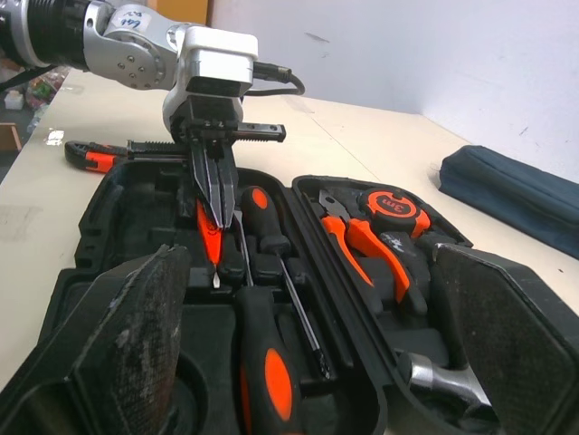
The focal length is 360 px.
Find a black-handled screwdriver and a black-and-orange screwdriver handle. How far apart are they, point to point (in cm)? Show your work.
Black-handled screwdriver: pixel (260, 213), depth ≈ 26.8 cm
Black-and-orange screwdriver handle: pixel (268, 378), depth ≈ 15.4 cm
Gap across the image ≈ 7.5 cm
Depth gap = 26.8 - 15.4 = 11.4 cm
Straight-line distance = √(gap across the image² + depth gap²) = √(7.5² + 11.4²) = 13.6 cm
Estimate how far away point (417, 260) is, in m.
0.266
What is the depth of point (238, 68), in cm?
22.3
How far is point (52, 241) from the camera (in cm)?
23.3
